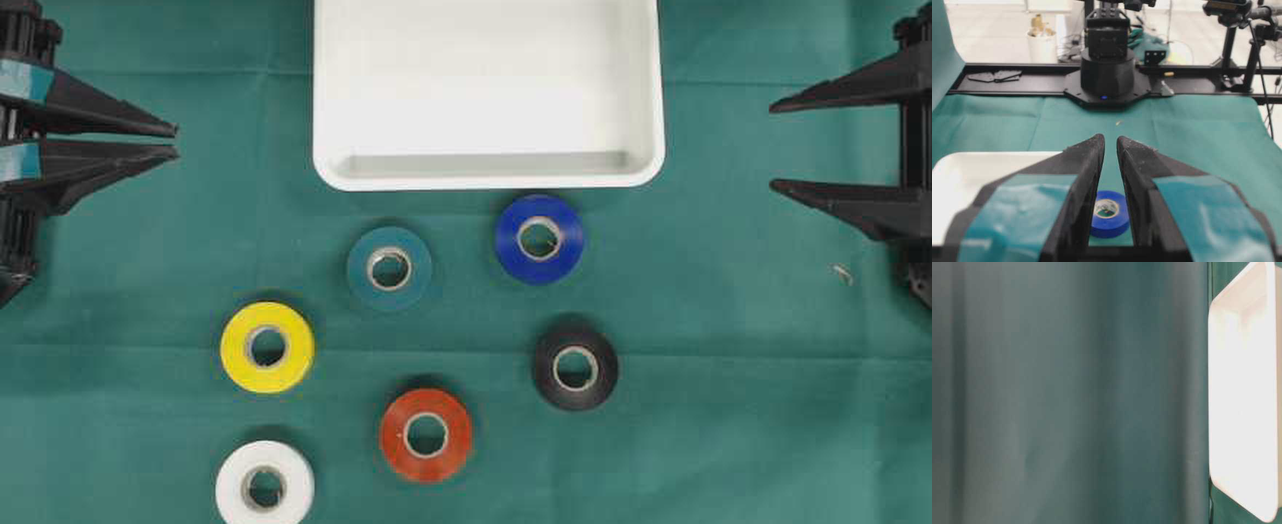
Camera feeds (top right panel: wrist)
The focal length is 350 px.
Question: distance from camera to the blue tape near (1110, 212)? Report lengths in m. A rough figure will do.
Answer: 0.51 m.

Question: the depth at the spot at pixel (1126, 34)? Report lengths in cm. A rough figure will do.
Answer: 72 cm.

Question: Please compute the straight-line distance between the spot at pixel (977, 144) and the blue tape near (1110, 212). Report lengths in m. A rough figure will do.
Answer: 0.30 m.

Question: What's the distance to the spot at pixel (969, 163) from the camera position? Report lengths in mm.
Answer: 560 mm.

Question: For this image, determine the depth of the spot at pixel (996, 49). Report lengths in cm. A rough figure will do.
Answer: 311 cm.

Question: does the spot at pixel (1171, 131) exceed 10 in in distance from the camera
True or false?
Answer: True.

